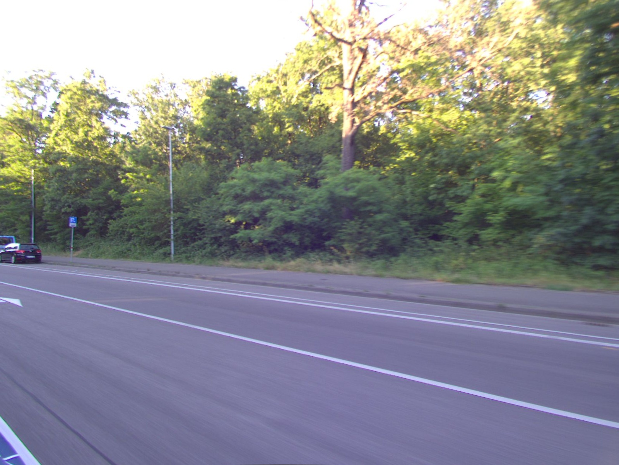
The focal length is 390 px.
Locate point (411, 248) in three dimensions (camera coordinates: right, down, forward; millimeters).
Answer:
(4858, 773, 18870)

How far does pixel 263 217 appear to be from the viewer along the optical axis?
21.7m

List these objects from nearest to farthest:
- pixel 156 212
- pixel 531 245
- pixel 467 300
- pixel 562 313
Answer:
pixel 562 313
pixel 467 300
pixel 531 245
pixel 156 212

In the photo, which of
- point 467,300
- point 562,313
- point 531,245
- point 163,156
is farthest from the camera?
point 163,156

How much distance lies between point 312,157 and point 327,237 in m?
8.83

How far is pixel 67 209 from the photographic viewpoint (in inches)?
1277

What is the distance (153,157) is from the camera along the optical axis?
29350 mm

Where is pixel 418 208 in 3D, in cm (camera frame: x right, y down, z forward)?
(584, -125, 2122)

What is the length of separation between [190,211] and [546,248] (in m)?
20.2

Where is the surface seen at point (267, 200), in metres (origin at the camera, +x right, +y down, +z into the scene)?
(-2.80, -2.00, 25.10)

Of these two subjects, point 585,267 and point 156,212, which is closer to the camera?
point 585,267

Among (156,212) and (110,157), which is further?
(110,157)

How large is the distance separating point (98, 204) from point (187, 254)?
43.2ft

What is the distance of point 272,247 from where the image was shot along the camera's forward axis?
2203 cm

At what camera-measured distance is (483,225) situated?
18.9 meters

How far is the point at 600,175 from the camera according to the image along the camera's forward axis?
1468cm

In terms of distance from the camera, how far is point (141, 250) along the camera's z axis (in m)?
29.3

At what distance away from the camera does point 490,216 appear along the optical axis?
18.1 metres

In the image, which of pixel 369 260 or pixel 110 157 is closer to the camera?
pixel 369 260

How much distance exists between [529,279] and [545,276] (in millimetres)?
474

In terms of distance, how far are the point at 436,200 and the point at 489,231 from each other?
215 inches

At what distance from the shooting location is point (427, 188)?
2169 centimetres

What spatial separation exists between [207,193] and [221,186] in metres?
4.90
